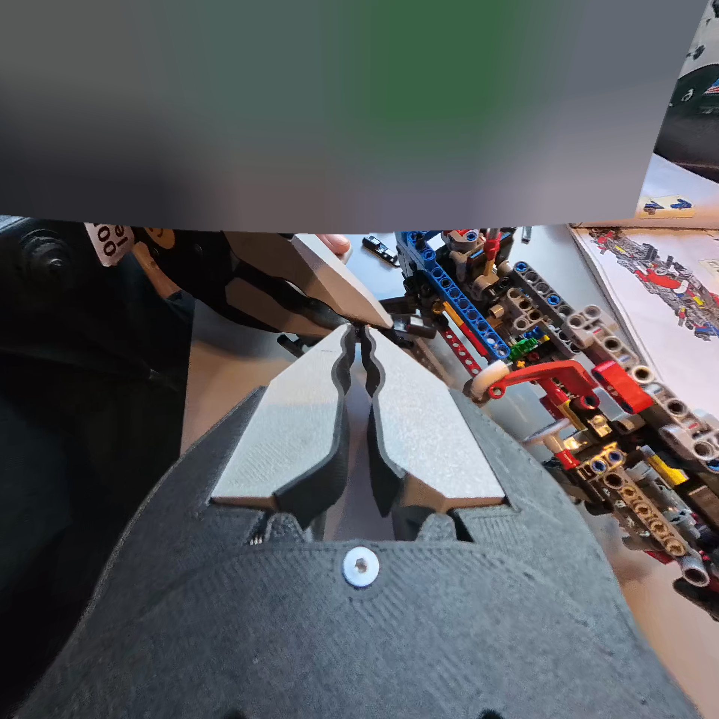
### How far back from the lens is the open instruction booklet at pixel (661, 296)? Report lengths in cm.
approx. 29.4 centimetres

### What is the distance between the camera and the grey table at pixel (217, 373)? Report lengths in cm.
approx. 22.1 centimetres

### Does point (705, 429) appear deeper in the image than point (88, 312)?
no

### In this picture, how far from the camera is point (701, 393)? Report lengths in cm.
approx. 24.4 centimetres

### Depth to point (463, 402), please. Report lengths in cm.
approx. 9.0 centimetres

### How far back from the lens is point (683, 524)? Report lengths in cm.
approx. 13.4 centimetres

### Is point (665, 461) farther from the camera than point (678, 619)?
no

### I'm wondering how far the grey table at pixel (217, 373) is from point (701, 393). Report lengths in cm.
approx. 38.1 centimetres

